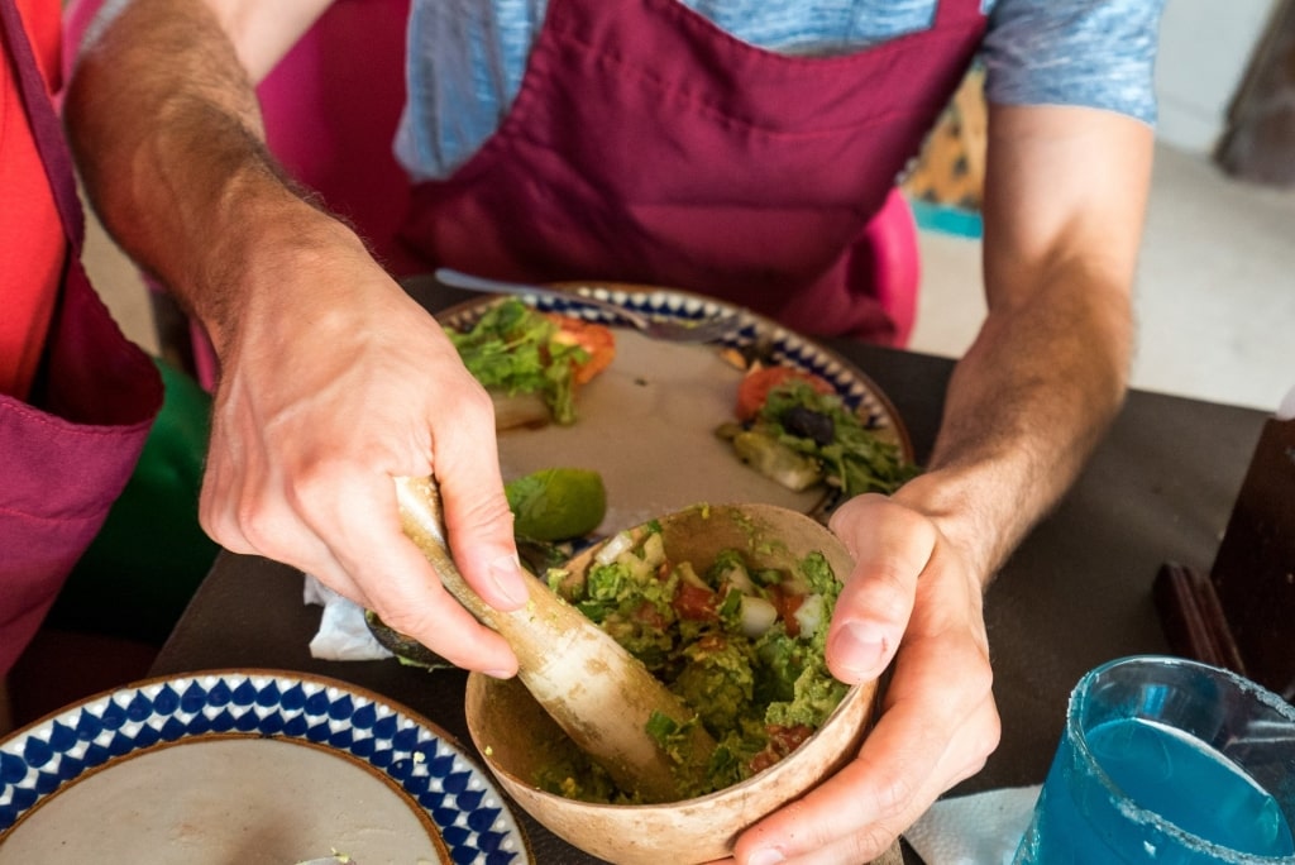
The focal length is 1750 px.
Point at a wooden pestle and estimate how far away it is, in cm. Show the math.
Position in the image: (570, 667)
Endpoints: (396, 493), (689, 784)
Span in the image = sqrt((689 - 396)^2 + (784 - 493)^2) = 413 px
True span ≈ 17.3 cm
Distance from the camera = focal length * true span / span in the image = 1750 * 17.3 / 413 = 73.3 cm
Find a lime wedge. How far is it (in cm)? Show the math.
Position in the image: (557, 503)
Endpoints: (510, 507), (606, 497)
Span in the image = sqrt((606 - 510)^2 + (507 - 497)^2) = 97 px
True span ≈ 4.8 cm
Distance from the camera = focal length * true span / span in the image = 1750 * 4.8 / 97 = 86.6 cm
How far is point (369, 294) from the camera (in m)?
0.733
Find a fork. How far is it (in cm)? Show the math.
Position in the image: (606, 306)
Endpoints: (435, 272), (729, 331)
Span in the image = sqrt((729 - 435)^2 + (331 - 272)^2) = 300 px
True span ≈ 18.0 cm
Distance from the camera = focal length * true span / span in the image = 1750 * 18.0 / 300 = 105.0 cm
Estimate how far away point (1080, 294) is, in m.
1.022
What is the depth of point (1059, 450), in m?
0.917
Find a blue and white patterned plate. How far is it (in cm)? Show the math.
Position in the image: (675, 409)
Endpoints: (441, 323), (904, 428)
Span in the image = sqrt((904 - 441)^2 + (428 - 323)^2) = 475 px
True span ≈ 26.4 cm
Distance from the camera = focal length * true span / span in the image = 1750 * 26.4 / 475 = 97.3 cm
